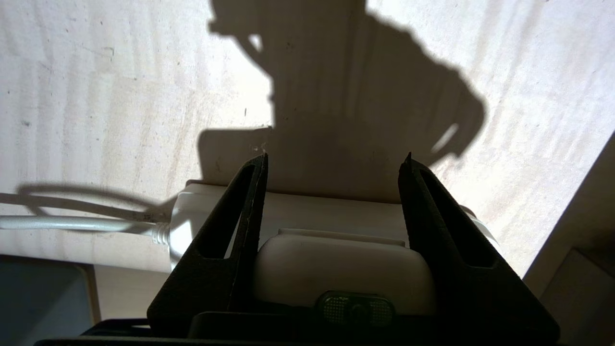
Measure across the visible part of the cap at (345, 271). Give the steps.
True span ≈ 4.5 cm
Edges: (256, 264), (431, 278)
Apparent span = √((431 − 256)² + (278 − 264)²) = 176 px
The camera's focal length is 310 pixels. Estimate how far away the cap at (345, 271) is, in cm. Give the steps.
Distance = focal length × true span ÷ apparent span = 310 × 4.5 ÷ 176 = 7.9 cm
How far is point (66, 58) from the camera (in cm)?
13.9
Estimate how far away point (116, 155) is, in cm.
16.2
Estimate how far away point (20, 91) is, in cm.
14.6
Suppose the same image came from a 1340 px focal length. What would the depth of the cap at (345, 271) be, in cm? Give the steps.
Distance = focal length × true span ÷ apparent span = 1340 × 4.5 ÷ 176 = 34.3 cm
